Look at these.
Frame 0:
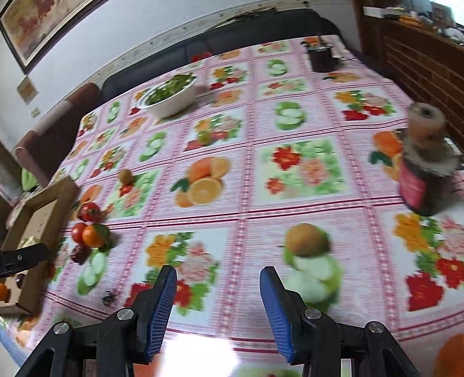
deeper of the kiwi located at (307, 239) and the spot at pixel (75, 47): the spot at pixel (75, 47)
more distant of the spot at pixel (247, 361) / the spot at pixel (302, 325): the spot at pixel (247, 361)
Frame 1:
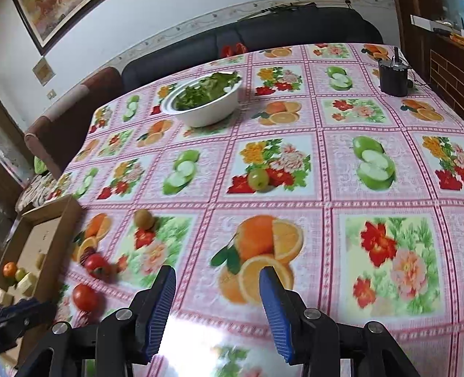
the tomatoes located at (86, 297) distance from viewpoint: 0.179 m
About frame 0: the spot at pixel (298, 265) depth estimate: 0.164 m
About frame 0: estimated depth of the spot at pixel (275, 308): 0.083 m
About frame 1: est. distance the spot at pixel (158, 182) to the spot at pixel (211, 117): 0.133 m
